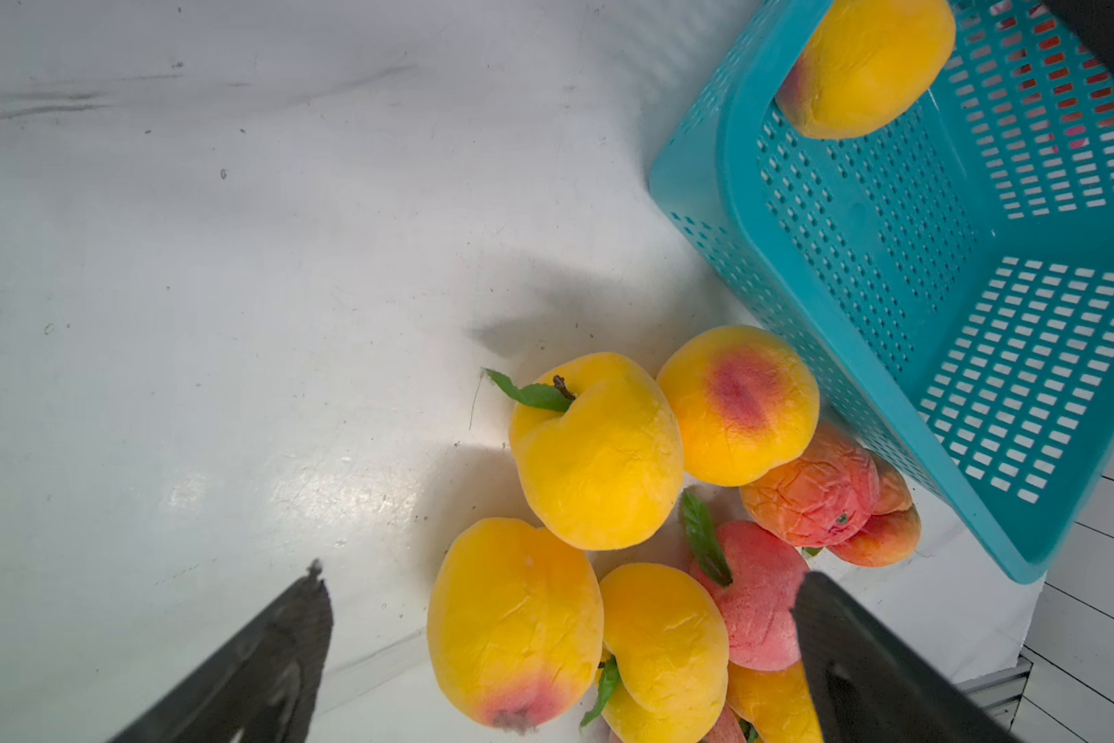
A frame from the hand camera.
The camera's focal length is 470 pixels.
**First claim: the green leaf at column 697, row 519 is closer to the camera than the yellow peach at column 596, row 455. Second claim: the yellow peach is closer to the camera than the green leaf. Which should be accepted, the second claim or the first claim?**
The second claim

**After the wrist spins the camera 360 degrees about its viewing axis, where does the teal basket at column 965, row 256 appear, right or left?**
Right

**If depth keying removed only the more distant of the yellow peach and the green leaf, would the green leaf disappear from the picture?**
Yes

